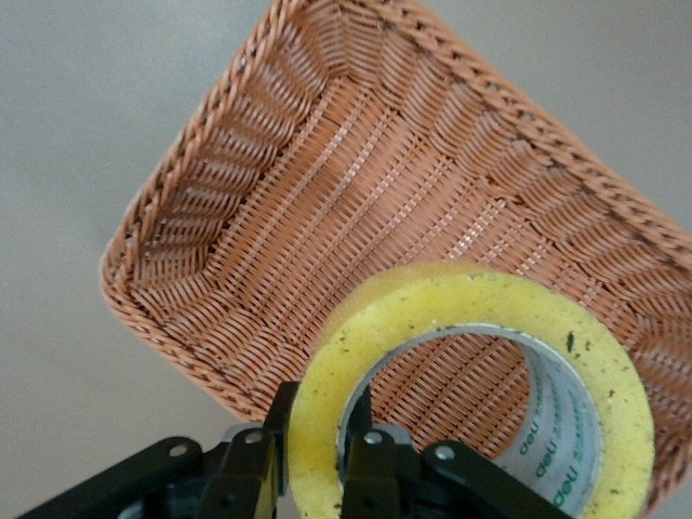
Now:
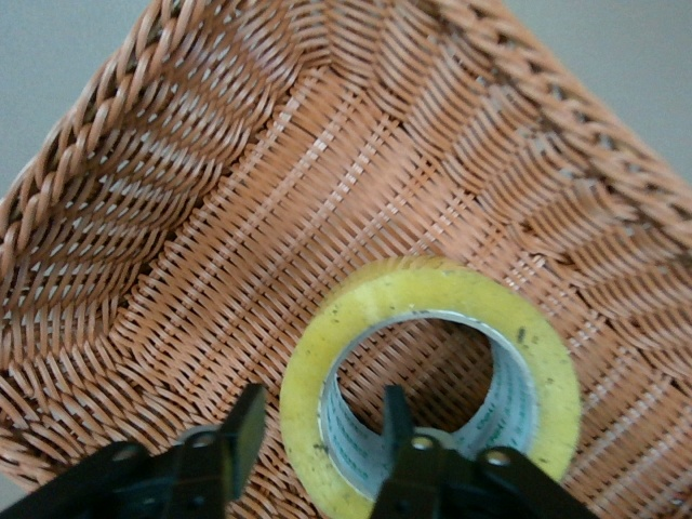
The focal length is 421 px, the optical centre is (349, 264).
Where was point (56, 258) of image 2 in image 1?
[175, 215]
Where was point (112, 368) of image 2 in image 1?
[207, 294]
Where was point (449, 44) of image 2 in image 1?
[424, 60]
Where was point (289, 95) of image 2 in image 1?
[320, 98]
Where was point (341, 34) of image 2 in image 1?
[354, 54]
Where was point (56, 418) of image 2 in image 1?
[179, 321]
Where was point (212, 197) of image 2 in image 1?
[270, 171]
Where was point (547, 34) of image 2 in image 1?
[500, 41]
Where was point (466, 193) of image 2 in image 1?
[448, 158]
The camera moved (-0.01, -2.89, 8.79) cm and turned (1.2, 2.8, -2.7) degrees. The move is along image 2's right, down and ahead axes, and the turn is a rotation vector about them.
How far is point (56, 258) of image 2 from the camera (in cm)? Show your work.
In image 1: (175, 215)
Lens distortion: small
Without the rotation = (175, 215) rotated by (-1.2, -2.8, 2.7) degrees = (153, 214)
Parallax in x = 153 − 56 = 97 px
Pixels from centre = 153 − 349 = -196 px
Depth = (focal length × move right − pixels from centre × move ahead) ÷ parallax = (421 × (-0.01) − (-196) × 8.79) ÷ 97 = (-4.21 − (-1722.84)) ÷ 97 = 1718.63 ÷ 97 = 17.7 cm
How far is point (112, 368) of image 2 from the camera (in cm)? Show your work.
In image 1: (207, 294)
Lens distortion: small
Without the rotation = (207, 294) rotated by (-1.2, -2.8, 2.7) degrees = (182, 296)
Parallax in y = 296 − 368 = -72 px
Pixels from centre = 296 − 264 = 32 px
Depth = (focal length × move down − pixels from centre × move ahead) ÷ parallax = (421 × (-2.89) − 32 × 8.79) ÷ (-72) = (-1216.69 − 281.28) ÷ (-72) = -1497.97 ÷ (-72) = 20.8 cm
